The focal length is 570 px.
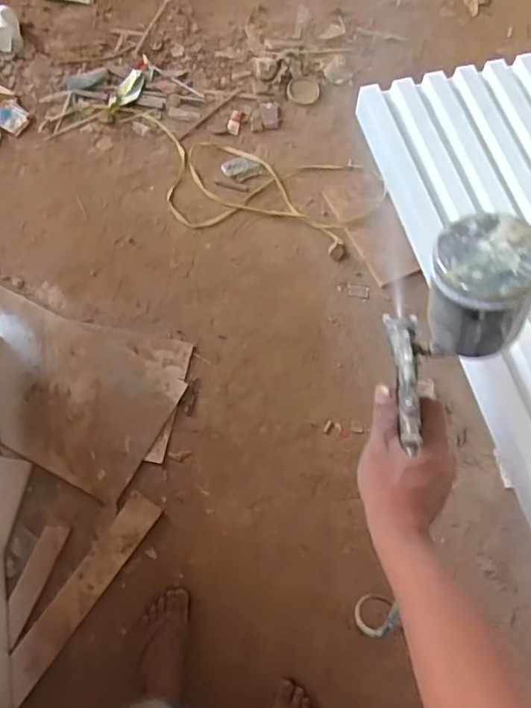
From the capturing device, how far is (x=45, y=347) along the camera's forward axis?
1448 mm

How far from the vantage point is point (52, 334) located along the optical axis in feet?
4.814

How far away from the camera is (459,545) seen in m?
1.286

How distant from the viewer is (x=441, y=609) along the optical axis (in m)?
0.402

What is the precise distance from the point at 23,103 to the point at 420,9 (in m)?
1.471

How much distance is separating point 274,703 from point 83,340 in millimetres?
957

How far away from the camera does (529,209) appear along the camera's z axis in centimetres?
72.6

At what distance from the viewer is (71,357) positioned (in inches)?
57.01

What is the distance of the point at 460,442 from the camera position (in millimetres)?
1405

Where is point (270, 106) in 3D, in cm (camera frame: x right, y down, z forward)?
(1.6, -81.7, 186.2)

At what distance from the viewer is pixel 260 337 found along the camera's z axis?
1503mm

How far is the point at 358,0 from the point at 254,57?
51.1 cm

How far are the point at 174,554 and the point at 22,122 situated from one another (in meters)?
1.381

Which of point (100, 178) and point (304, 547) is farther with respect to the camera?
point (100, 178)

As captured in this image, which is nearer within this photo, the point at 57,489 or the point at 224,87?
the point at 57,489

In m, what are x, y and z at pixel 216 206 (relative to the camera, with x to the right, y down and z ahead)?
(-0.146, -0.439, 1.686)

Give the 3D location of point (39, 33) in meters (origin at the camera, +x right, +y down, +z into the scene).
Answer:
(-0.755, -1.071, 1.886)

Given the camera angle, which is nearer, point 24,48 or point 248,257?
point 248,257

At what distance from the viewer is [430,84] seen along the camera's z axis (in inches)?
31.68

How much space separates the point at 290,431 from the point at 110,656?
25.50 inches

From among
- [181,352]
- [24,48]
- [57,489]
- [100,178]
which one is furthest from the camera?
[24,48]

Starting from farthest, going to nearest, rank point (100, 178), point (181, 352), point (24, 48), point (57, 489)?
point (24, 48)
point (100, 178)
point (181, 352)
point (57, 489)

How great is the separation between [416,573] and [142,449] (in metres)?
1.050
